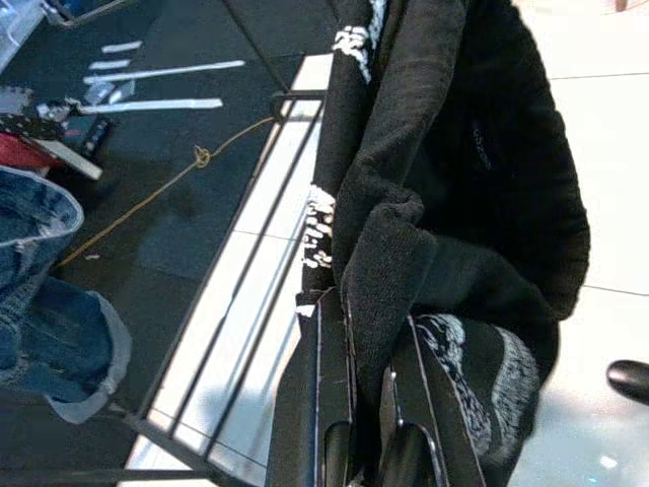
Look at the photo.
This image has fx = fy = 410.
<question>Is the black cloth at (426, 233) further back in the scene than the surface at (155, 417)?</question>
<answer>No</answer>
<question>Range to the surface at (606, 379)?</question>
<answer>About 73.2 centimeters</answer>
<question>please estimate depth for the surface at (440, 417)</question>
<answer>About 6.9 centimeters</answer>
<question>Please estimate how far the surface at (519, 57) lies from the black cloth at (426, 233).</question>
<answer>About 17.3 centimeters</answer>
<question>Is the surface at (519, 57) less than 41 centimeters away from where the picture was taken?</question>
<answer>Yes</answer>
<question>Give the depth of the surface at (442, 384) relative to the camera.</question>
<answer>About 7.3 centimeters</answer>
